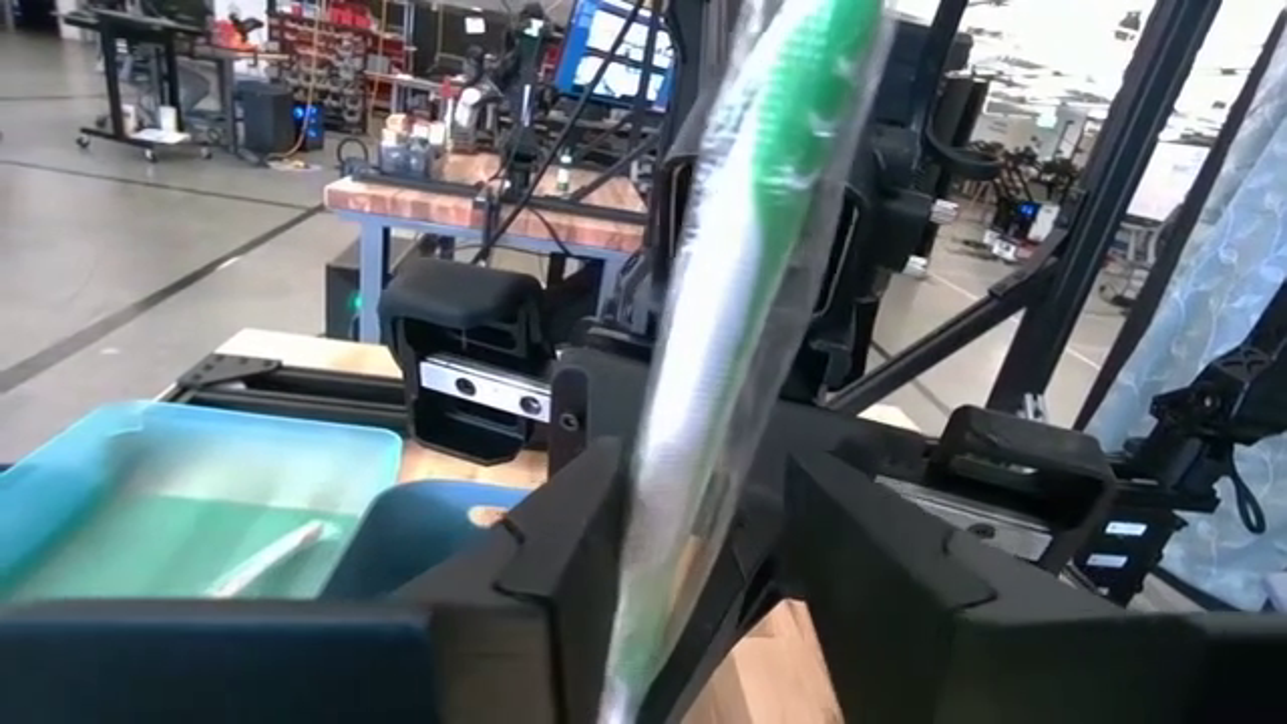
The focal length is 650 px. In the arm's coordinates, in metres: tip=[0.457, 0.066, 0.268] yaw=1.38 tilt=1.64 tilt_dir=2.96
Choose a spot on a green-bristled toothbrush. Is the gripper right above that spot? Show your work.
Green-bristled toothbrush: at (793, 91)
Going straight down, the gripper lands at: (679, 644)
Gap right in the picture ~ -0.002 m
Gap up in the picture ~ -0.030 m, after correcting for the viewing angle (in raw pixels, the point is above the landing spot)
Picture right, in the arm's axes = (cos(yaw), sin(yaw)) = (cos(1.38), sin(1.38)) = (0.190, 0.982)
Picture up, in the arm's axes = (-sin(yaw), cos(yaw)) = (-0.982, 0.190)
Move = gap right * picture right + gap up * picture up = -0.002 * (0.190, 0.982) + (-0.030) * (-0.982, 0.190) = (0.029, -0.008) m
Goal = tip + move = (0.457, 0.066) + (0.029, -0.008) = (0.486, 0.058) m
Length of the move = sqrt(0.029**2 + (-0.008)**2) = 0.030 m
Lined up (within 0.02 m)? 0.030 >= 0.02, so no
